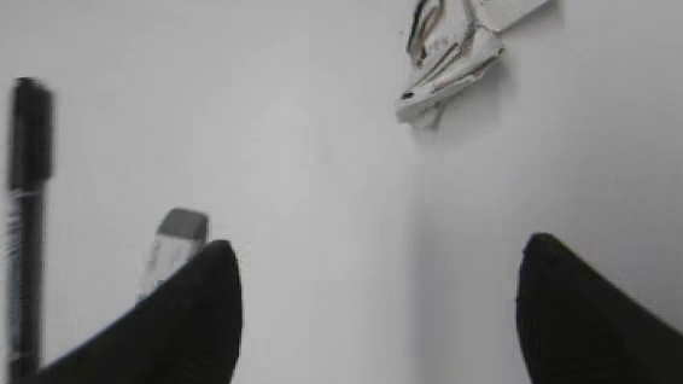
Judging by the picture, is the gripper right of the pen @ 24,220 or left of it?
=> right
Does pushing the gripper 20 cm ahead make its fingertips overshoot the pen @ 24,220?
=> Yes
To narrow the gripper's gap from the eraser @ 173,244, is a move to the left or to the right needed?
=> left
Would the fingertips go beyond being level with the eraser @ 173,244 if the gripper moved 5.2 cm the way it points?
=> No
